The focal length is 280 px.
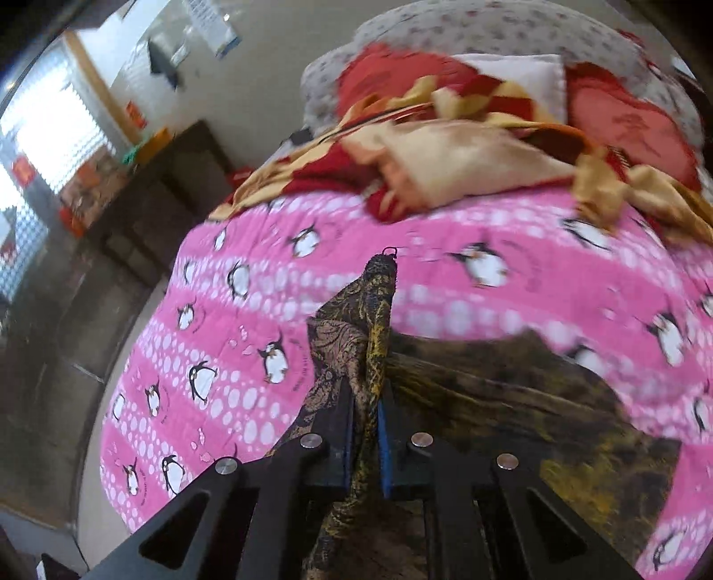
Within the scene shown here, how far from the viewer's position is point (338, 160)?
1.011 feet

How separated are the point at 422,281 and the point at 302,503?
0.587 feet

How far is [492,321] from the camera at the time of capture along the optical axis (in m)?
0.170

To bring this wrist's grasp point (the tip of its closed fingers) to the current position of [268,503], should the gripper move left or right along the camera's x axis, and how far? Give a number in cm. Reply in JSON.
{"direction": "left", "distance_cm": 2.3}

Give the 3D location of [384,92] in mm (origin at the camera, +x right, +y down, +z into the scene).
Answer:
(57, -482, 447)

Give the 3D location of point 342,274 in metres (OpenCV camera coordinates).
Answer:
(-0.014, -0.037, 0.246)

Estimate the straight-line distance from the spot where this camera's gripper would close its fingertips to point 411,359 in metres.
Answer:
0.075

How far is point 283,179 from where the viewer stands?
0.341 meters

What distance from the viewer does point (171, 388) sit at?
302mm

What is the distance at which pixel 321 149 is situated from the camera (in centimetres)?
35.3

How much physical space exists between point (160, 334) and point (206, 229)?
0.688 feet

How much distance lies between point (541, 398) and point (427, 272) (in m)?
0.126

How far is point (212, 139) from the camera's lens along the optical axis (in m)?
1.288

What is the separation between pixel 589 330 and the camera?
0.460 feet

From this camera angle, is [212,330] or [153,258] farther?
[153,258]

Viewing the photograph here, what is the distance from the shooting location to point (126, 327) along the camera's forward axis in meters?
1.620

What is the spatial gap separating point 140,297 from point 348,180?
2244 mm

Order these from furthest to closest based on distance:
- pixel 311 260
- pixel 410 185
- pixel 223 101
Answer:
pixel 223 101, pixel 311 260, pixel 410 185

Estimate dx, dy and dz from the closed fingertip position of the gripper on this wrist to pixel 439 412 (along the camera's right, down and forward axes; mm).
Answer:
(53, 29, 43)

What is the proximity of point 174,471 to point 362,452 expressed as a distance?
311 millimetres

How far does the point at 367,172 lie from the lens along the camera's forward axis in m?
0.279

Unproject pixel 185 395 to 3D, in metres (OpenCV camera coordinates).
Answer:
(-0.222, 0.102, 0.290)

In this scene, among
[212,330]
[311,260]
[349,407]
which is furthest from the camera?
[212,330]

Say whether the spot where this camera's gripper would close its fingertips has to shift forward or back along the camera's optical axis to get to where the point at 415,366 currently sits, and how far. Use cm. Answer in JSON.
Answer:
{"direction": "forward", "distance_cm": 6.1}

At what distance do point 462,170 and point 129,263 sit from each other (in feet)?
7.616

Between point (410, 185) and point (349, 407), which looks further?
point (410, 185)
